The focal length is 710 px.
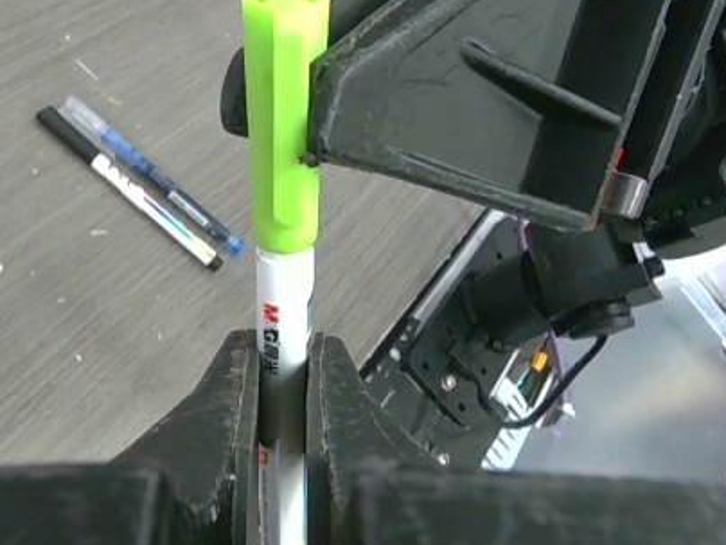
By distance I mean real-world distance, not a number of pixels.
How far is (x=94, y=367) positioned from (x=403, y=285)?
0.799 feet

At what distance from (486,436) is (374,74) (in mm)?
454

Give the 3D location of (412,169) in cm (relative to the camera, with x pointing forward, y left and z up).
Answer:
(11.8, -0.8, 1.7)

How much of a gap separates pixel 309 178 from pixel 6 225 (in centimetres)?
31.9

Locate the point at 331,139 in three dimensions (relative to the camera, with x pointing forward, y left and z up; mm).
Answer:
(101, 5, 19)

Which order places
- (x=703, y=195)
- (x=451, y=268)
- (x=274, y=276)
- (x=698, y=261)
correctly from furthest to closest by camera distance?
(x=698, y=261)
(x=451, y=268)
(x=703, y=195)
(x=274, y=276)

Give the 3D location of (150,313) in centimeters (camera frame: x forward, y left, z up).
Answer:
(40.1, 12.4, -2.4)

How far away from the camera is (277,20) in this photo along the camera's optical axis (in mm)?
95

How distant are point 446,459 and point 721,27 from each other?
33.5cm

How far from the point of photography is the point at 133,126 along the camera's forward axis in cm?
44.0

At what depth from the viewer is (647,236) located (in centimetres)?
29.5

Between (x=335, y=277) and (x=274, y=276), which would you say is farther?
(x=335, y=277)

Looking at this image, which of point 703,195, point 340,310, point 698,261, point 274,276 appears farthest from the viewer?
point 698,261

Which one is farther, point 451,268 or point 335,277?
point 451,268

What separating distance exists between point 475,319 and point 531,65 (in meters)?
0.41

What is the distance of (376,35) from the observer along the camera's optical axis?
10.6cm

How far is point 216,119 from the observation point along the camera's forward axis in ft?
1.59

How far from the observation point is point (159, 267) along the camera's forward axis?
0.42m

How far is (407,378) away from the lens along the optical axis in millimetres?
502

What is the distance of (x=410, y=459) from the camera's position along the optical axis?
3.30 inches

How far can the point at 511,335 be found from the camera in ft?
1.75

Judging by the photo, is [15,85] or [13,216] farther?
[15,85]

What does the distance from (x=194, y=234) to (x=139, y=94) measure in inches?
4.12
